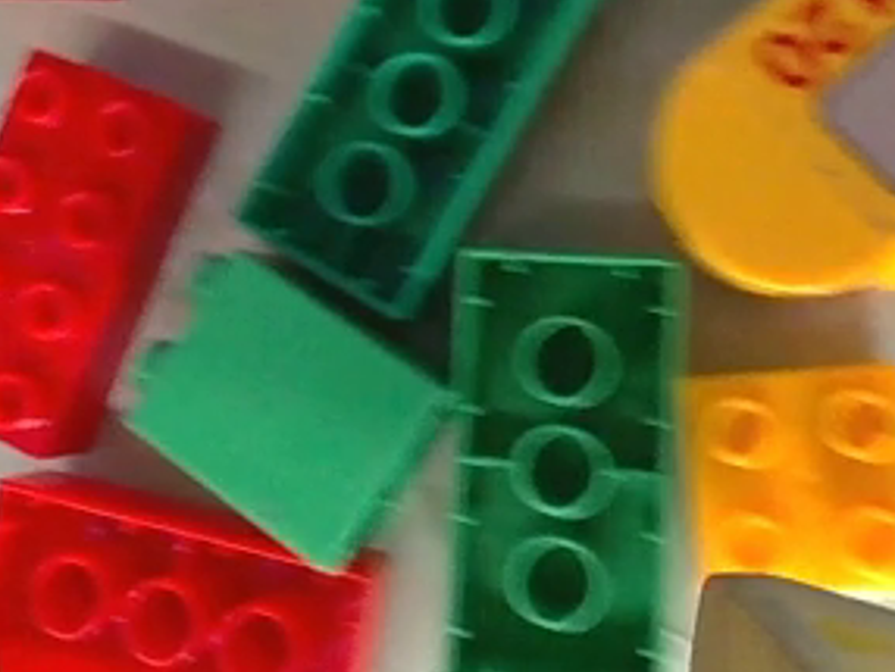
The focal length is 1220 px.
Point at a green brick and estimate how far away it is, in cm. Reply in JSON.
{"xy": [305, 423], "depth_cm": 17.7}
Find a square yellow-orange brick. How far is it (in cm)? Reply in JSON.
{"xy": [799, 454], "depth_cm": 17.1}
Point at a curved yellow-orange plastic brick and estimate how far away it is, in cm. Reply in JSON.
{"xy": [765, 195], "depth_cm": 16.6}
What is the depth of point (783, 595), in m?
0.085
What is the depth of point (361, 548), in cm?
18.6
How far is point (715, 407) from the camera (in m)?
0.173
